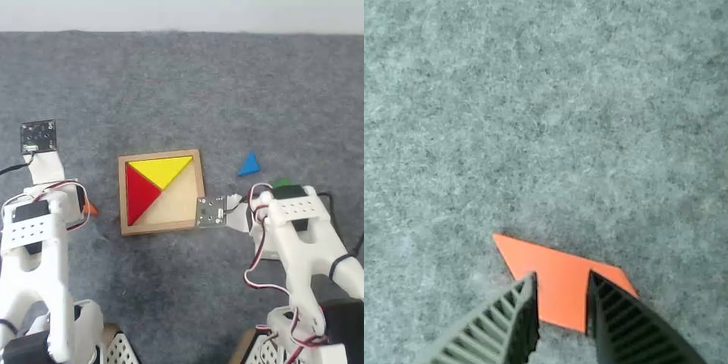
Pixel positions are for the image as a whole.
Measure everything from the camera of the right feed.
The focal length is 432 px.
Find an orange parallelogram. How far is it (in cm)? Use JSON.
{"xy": [554, 261], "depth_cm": 14.3}
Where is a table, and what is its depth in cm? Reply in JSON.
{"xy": [424, 116], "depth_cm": 15.6}
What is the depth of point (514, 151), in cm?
15.4
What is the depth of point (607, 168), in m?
0.152
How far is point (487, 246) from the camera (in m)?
0.152
